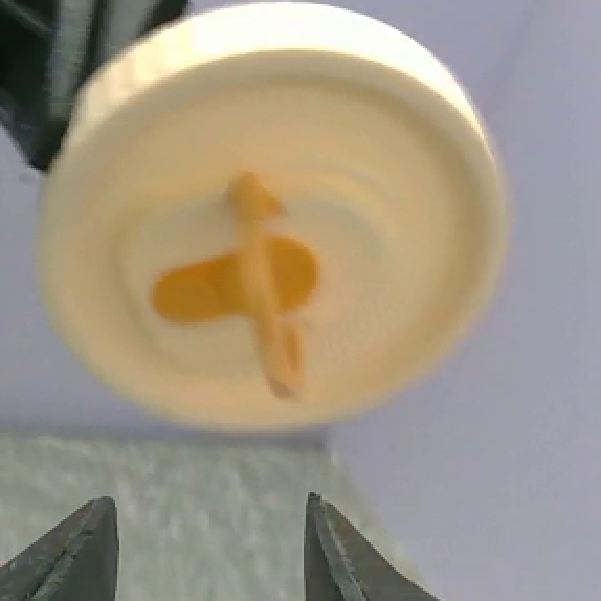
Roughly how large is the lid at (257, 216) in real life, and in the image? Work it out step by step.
Actual size ≈ 10.9 cm
Edge pixels: (40, 216), (505, 216)
Size in the image = 505 − 40 = 465 px
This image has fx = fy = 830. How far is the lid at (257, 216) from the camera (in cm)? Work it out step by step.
Distance = focal length × actual size ÷ size in the image = 830 × 10.9 ÷ 465 = 19.5 cm
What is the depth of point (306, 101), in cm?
17.3
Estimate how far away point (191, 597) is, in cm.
72.8
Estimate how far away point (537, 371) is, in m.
0.788
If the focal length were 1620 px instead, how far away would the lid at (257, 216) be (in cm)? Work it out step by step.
Distance = focal length × actual size ÷ size in the image = 1620 × 10.9 ÷ 465 = 38.0 cm
